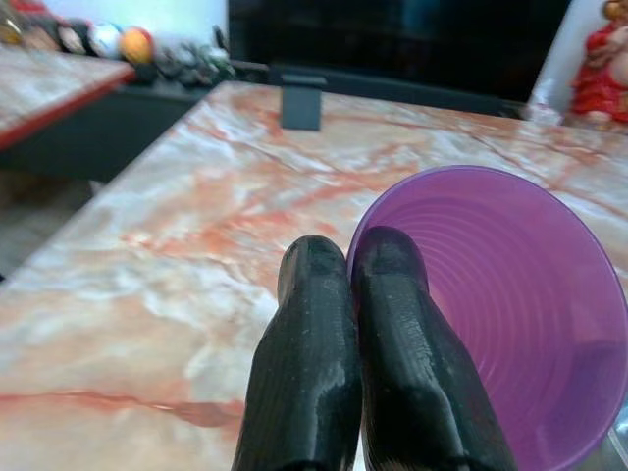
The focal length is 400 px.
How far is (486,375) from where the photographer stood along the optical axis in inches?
5.07

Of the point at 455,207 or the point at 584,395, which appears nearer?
the point at 584,395

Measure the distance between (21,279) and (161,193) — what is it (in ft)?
0.540

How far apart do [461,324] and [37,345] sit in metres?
0.279

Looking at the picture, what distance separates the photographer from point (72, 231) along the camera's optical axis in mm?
377

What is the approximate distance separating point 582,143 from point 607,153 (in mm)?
49

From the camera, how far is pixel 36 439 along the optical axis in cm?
22.4

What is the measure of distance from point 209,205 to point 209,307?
0.507 ft

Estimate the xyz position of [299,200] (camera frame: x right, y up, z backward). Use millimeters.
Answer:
(-21, 41, -465)

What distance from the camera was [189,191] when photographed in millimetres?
457

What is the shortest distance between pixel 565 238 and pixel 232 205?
0.373m

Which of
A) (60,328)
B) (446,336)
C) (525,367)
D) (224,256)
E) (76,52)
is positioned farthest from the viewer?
(76,52)

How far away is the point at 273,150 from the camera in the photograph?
0.574 m

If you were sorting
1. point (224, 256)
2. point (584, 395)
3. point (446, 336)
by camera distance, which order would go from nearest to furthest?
1. point (446, 336)
2. point (584, 395)
3. point (224, 256)

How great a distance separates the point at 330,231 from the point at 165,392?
0.225 m

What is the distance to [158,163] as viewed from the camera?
50.7 cm

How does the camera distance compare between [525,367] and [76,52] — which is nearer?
[525,367]

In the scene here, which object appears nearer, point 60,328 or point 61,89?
point 60,328

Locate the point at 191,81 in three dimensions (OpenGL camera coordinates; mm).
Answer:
(-414, 506, -1301)

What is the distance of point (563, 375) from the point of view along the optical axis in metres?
0.106

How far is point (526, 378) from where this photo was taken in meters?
0.116

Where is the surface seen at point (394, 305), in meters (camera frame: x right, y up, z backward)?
(0.013, -0.012, -0.068)

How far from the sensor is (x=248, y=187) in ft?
1.566
